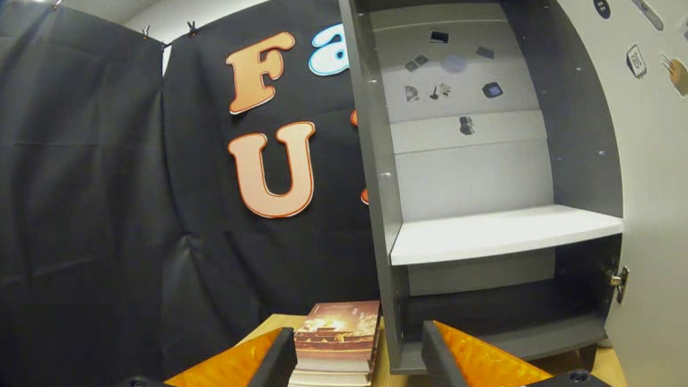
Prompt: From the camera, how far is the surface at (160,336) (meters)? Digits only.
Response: 0.682

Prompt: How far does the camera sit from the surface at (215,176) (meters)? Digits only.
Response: 0.964

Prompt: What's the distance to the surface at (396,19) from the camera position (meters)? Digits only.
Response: 0.610

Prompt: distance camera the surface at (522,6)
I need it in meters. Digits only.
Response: 0.416

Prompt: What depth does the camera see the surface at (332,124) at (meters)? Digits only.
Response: 0.816

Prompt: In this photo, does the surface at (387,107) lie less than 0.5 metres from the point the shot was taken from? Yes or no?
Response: No

